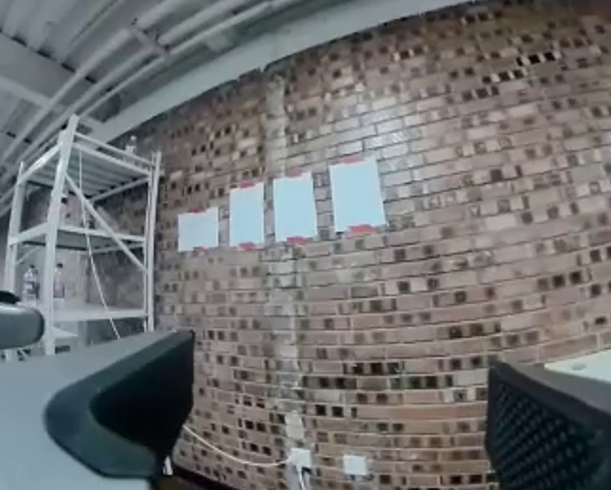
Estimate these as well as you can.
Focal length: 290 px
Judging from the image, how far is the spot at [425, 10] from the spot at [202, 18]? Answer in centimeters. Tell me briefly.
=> The spot at [425, 10] and the spot at [202, 18] are 120.5 cm apart.
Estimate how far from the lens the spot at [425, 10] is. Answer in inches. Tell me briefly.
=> From the lens, the spot at [425, 10] is about 41.9 in away.
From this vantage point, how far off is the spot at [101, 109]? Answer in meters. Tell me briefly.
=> The range from the camera to the spot at [101, 109] is 2.217 m.
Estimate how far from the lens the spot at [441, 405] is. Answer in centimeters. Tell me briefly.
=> The camera sees the spot at [441, 405] at a depth of 95.3 cm.
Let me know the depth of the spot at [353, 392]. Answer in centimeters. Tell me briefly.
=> From the viewpoint of this photo, the spot at [353, 392] is 109.8 cm away.
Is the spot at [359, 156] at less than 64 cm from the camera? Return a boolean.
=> False
